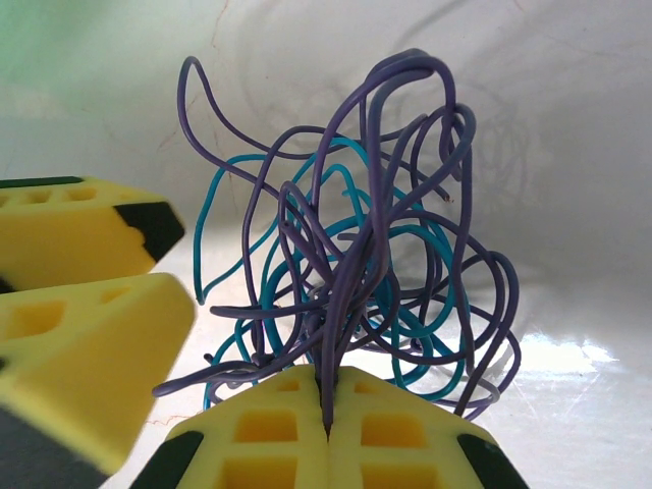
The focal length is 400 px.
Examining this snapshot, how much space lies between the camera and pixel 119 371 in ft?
0.260

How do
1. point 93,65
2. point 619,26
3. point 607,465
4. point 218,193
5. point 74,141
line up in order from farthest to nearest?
point 74,141
point 93,65
point 218,193
point 607,465
point 619,26

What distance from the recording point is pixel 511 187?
109 mm

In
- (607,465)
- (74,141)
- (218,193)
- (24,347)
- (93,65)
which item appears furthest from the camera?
(74,141)

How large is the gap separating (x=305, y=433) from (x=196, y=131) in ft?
0.455

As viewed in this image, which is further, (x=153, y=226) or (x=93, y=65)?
(x=93, y=65)

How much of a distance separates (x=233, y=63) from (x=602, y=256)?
0.135 meters

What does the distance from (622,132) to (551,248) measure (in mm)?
32

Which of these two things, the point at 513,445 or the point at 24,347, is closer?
the point at 24,347

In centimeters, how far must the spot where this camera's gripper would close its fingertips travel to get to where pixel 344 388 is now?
1.6

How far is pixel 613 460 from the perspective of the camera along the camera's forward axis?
0.110m

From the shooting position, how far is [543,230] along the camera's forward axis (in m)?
0.107

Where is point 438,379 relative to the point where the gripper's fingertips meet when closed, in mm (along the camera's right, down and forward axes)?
(37, 12, 40)

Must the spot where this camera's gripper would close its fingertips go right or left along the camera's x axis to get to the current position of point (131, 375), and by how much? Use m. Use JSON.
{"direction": "left", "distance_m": 0.041}

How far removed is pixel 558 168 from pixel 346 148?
0.062 m

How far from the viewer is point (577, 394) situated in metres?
0.111

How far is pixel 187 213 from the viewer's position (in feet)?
0.596

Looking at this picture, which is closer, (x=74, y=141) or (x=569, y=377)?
(x=569, y=377)

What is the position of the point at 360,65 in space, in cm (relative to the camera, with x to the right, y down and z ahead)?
(1.1, -5.6, 12.4)

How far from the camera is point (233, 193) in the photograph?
164 mm

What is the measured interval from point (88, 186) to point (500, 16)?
13.1cm

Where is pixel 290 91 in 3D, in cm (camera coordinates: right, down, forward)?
(-1.2, -5.3, 13.9)

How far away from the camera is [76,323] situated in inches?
2.95

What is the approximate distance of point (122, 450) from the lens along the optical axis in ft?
0.264

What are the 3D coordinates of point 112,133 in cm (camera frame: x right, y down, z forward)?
(-10.6, -5.5, 19.9)

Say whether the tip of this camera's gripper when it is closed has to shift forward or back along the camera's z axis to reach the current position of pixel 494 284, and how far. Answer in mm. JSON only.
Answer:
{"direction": "forward", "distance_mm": 23}

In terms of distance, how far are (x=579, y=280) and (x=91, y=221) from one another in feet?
0.456
